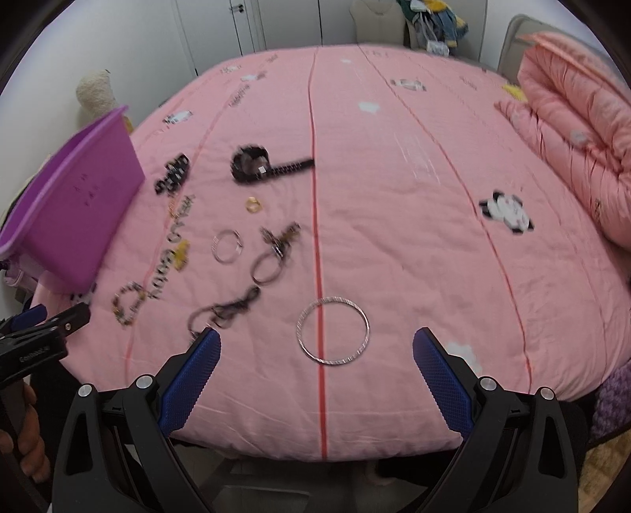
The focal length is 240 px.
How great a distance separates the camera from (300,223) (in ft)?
1.01

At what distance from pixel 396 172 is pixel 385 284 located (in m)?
0.20

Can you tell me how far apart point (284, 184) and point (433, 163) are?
26.1 centimetres

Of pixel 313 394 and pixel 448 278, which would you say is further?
pixel 448 278

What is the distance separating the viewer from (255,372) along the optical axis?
0.22m

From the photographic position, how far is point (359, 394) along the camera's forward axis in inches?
7.99

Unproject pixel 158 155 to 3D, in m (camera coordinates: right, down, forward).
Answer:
(-0.381, -0.274, 0.445)

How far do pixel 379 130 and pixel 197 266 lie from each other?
41.5cm

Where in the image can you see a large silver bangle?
(333, 330)

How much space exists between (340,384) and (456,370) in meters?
0.15

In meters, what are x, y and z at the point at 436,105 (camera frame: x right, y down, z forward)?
(0.332, -0.454, 0.500)

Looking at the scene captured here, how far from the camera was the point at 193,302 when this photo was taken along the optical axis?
260 millimetres

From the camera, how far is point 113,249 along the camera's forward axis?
31.3 cm

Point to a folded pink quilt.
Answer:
[580,130]

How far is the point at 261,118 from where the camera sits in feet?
1.57

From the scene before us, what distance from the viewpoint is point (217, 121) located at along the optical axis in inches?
19.69

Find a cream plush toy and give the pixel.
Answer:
(96, 94)

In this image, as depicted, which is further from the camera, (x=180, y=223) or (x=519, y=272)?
(x=180, y=223)

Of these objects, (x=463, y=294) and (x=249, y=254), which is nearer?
(x=463, y=294)

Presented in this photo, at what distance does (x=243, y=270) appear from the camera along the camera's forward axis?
0.918ft
